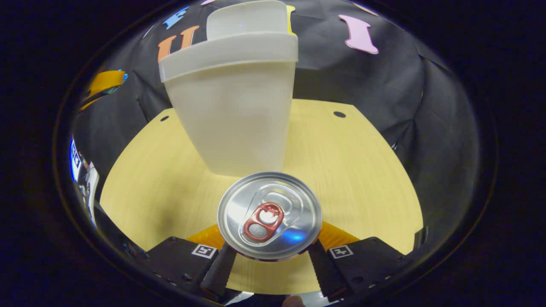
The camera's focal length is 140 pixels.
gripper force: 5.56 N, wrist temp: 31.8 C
[request] How far away from the viewer does the pop can at pixel x=269, y=215 sit?
[reply] 3.5 inches
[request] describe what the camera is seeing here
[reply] A gripper is around a silver drink can with a red pull tab, with a white swing-lid style bin behind it on a light wood table and colourful letters on a black backdrop.
[request] how far apart the surface at x=294, y=222 and the pop can at pixel x=269, y=215
[reply] 0.7 inches
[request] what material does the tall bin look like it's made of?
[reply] It looks like it's made of plastic.
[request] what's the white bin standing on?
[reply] the light wood table
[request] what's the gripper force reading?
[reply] 5.56 N
